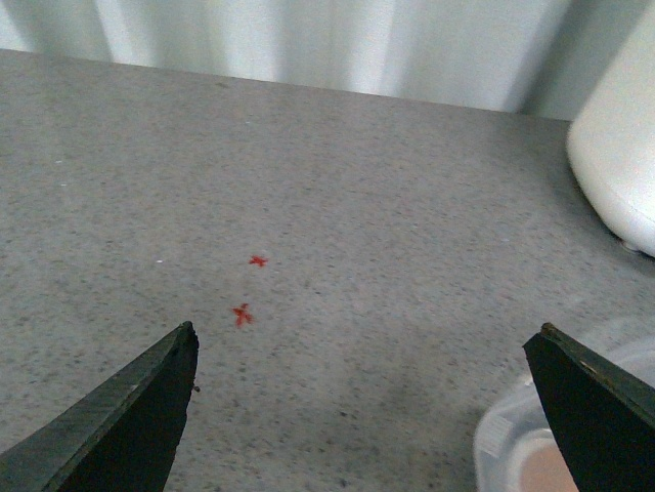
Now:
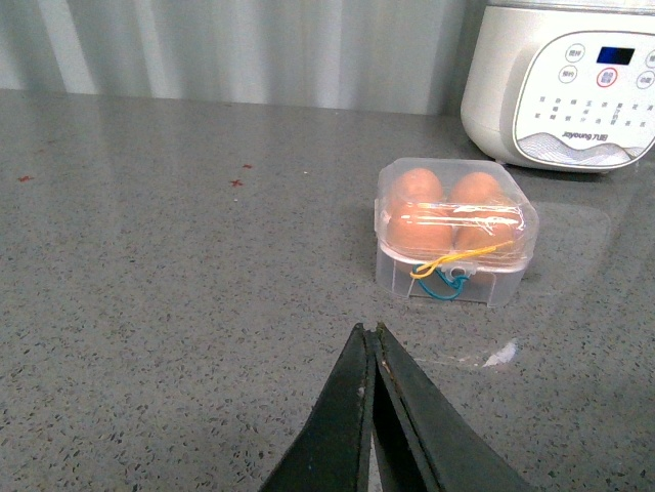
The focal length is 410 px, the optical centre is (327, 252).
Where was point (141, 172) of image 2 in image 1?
[85, 280]
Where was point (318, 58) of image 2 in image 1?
[357, 24]
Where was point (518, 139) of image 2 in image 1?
out of view
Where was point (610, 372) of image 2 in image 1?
out of view
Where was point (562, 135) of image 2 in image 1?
out of view
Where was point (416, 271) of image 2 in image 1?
out of view
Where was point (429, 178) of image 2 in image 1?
out of view
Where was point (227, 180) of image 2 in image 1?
[227, 306]
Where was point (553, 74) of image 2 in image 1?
out of view
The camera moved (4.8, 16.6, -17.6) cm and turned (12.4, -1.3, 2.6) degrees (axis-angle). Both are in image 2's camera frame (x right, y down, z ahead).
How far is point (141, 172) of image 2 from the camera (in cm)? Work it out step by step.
In image 1: (85, 280)
Lens distortion: small
Without the rotation = (85, 280) rotated by (-12.4, 1.3, -2.6) degrees = (91, 382)
Parallax in y = 382 - 172 = 210 px
Pixels from centre = 382 - 252 = 130 px
Depth = (focal length * move down - pixels from centre * move ahead) / parallax = (410 * 16.6 - 130 * (-17.6)) / 210 = (6806 - (-2288)) / 210 = 9094 / 210 = 43.3 cm
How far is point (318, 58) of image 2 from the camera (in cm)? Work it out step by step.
In image 1: (357, 24)
Lens distortion: small
Without the rotation = (357, 24) rotated by (-12.4, 1.3, -2.6) degrees = (356, 128)
Parallax in y = 128 - 58 = 70 px
Pixels from centre = 128 - 252 = -124 px
Depth = (focal length * move down - pixels from centre * move ahead) / parallax = (410 * 16.6 - (-124) * (-17.6)) / 70 = (6806 - 2182.4) / 70 = 4623.6 / 70 = 66.1 cm
